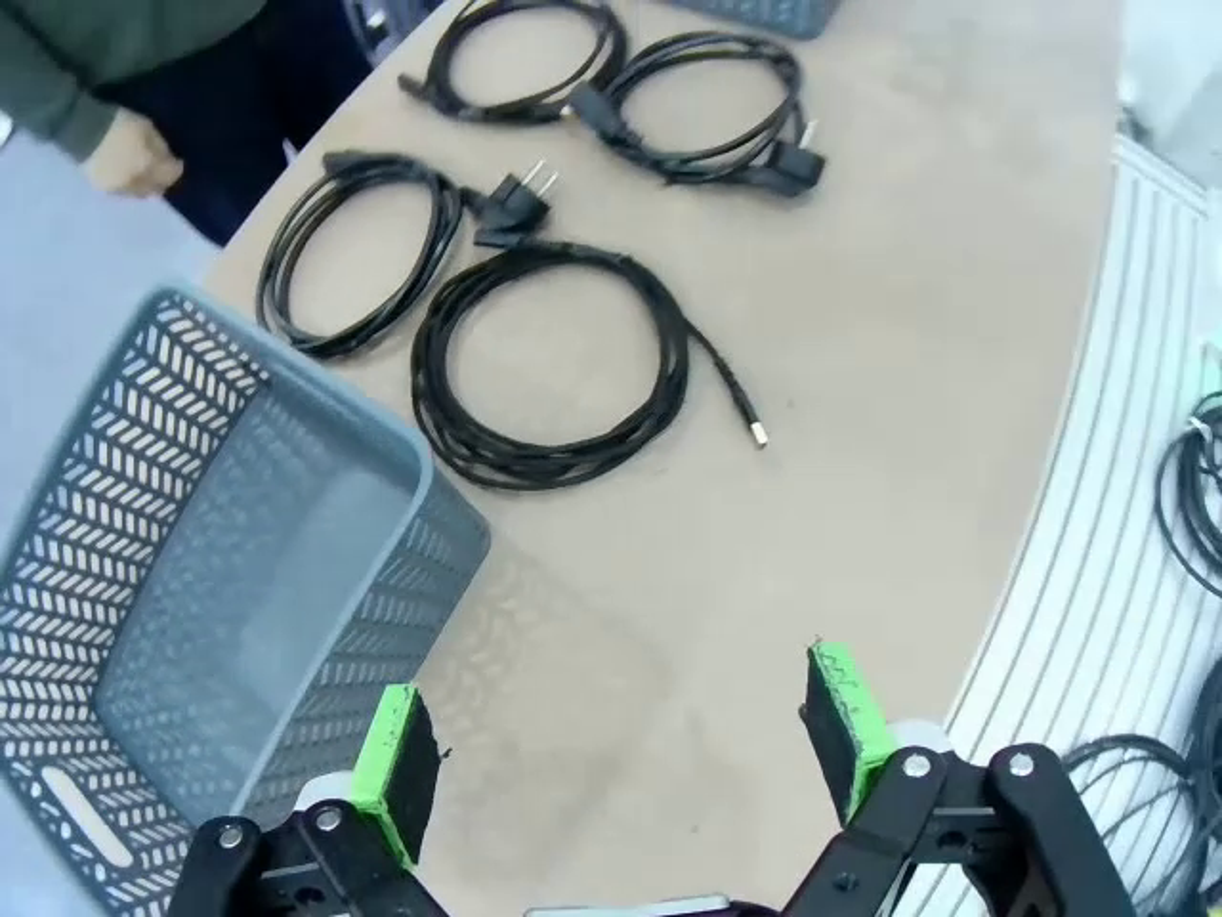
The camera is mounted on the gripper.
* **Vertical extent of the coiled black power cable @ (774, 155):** 4 centimeters
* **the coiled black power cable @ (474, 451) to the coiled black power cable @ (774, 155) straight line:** 27 centimeters
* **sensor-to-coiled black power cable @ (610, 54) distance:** 47 centimeters
